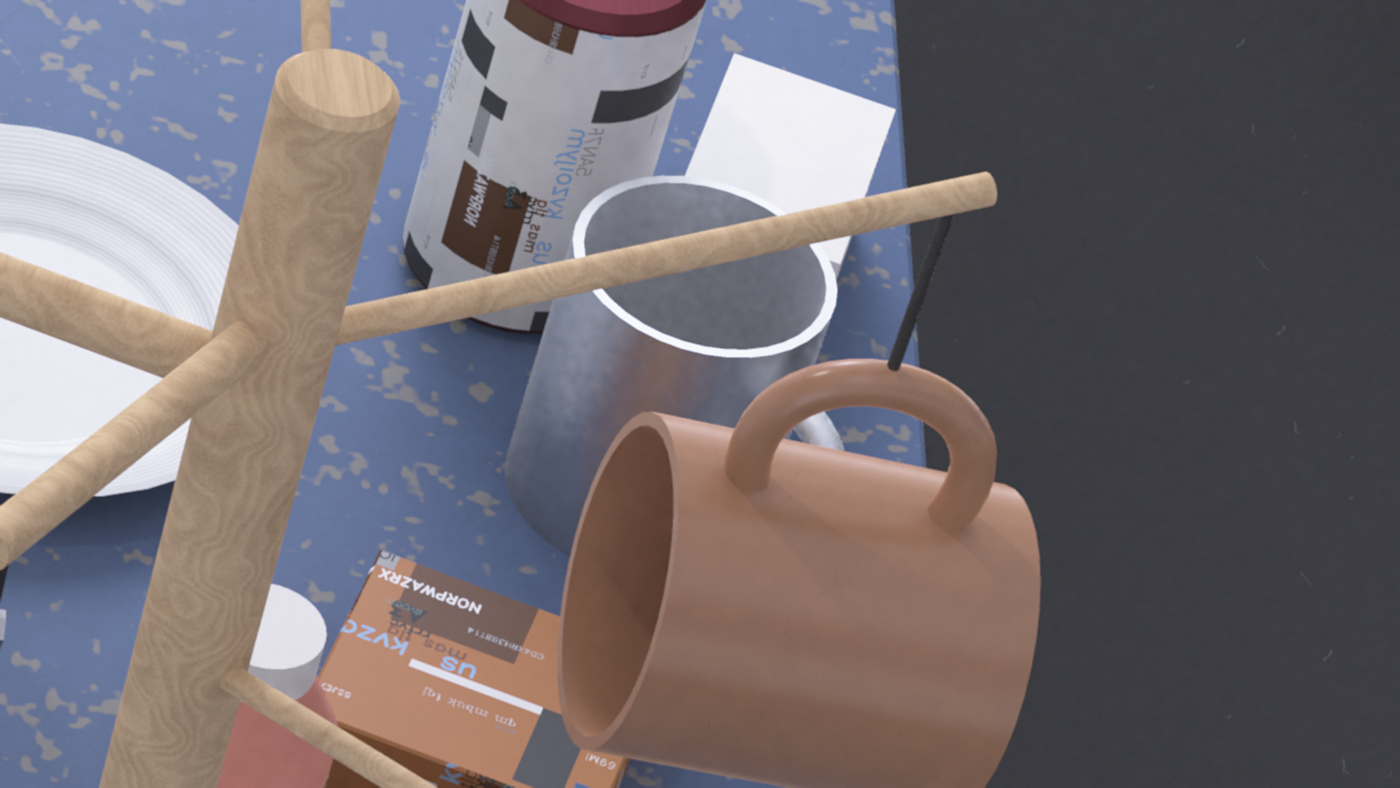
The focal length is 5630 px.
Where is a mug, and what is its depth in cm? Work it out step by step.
Position in the image: (802, 595)
Edge pixels: (567, 573), (1039, 573)
Span in pixels = 1039 - 567 = 472 px
Physical span ≈ 10.8 cm
Distance = focal length * physical span / span in pixels = 5630 * 10.8 / 472 = 128.8 cm
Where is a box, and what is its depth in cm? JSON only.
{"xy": [454, 686], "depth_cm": 150.1}
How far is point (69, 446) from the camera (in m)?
1.568
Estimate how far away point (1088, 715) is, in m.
2.783
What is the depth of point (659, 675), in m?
1.177
